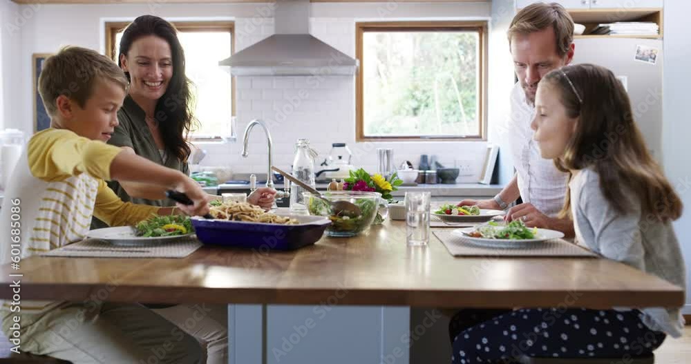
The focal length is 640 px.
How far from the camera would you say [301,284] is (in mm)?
1148

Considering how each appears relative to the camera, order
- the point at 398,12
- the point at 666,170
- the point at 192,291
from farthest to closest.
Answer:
the point at 398,12 > the point at 666,170 > the point at 192,291

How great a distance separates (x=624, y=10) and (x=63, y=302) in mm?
3865

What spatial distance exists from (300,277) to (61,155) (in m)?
0.61

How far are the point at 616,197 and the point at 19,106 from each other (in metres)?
4.72

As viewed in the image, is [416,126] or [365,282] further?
[416,126]

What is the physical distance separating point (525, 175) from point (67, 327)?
1723mm

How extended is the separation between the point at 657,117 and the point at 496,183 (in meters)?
1.18

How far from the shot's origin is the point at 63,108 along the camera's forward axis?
5.47ft

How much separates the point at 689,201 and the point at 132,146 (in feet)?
11.4

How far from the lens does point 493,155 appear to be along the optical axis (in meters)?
4.70

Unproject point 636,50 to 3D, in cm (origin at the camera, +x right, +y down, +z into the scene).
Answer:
(182, -82, 400)

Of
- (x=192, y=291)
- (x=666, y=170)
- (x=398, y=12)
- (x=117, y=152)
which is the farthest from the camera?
(x=398, y=12)

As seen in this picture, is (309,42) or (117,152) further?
(309,42)

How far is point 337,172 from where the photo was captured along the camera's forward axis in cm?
440

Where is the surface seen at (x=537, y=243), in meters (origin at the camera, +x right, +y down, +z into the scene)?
(0.48, 0.15, 1.60)

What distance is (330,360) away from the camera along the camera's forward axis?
1354 mm

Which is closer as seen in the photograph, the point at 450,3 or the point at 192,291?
the point at 192,291

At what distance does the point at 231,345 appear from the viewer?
1.27 m

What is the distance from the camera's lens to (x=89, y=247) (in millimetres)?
1513

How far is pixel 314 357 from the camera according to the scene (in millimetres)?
1352

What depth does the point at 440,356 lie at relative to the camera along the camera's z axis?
6.96 feet

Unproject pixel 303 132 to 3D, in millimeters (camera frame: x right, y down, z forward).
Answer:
(-323, -385, 4938)
